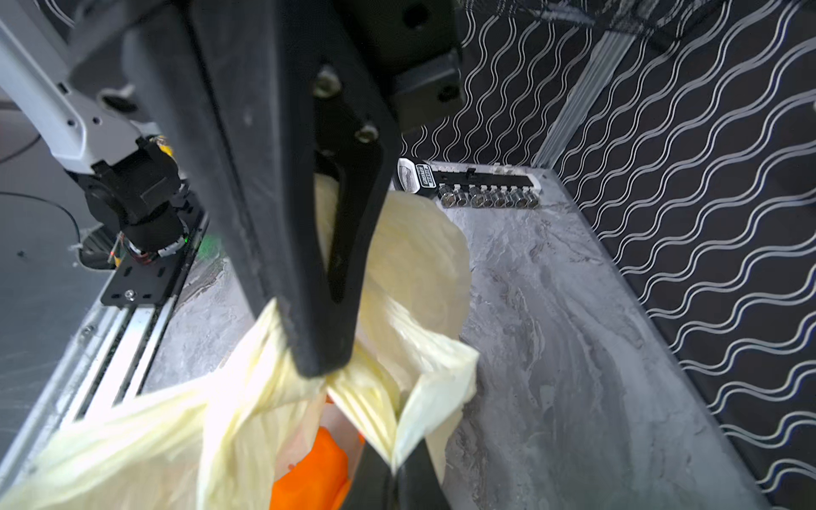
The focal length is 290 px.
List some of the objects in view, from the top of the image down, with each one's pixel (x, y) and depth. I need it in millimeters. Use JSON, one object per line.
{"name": "black socket set rail", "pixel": [470, 188], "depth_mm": 584}
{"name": "metal socket", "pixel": [446, 195], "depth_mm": 554}
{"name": "metal socket", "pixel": [518, 199], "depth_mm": 578}
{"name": "metal socket", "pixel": [500, 199], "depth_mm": 575}
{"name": "metal socket", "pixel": [477, 199], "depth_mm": 575}

